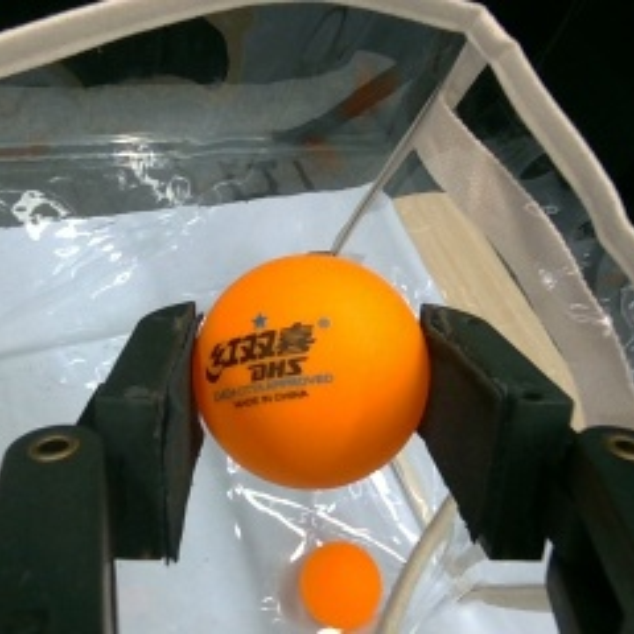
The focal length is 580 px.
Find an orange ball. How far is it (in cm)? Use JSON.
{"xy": [310, 368], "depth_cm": 7.0}
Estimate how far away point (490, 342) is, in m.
0.083
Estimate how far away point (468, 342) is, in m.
0.083
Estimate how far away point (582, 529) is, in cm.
6.6
